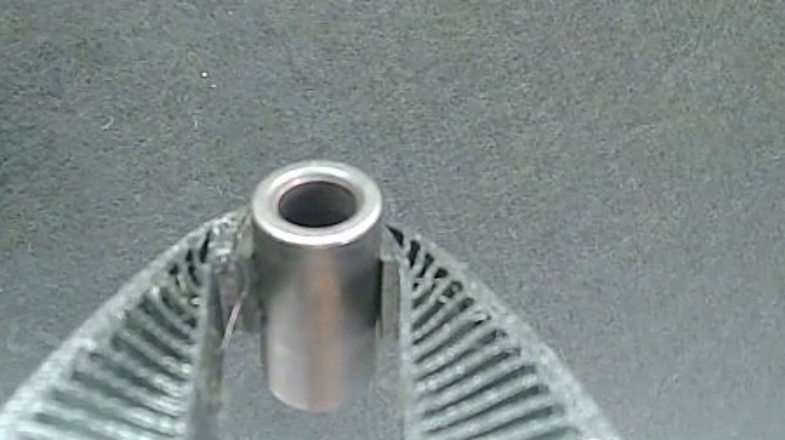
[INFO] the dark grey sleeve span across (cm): 2.0
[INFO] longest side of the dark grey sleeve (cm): 4.2
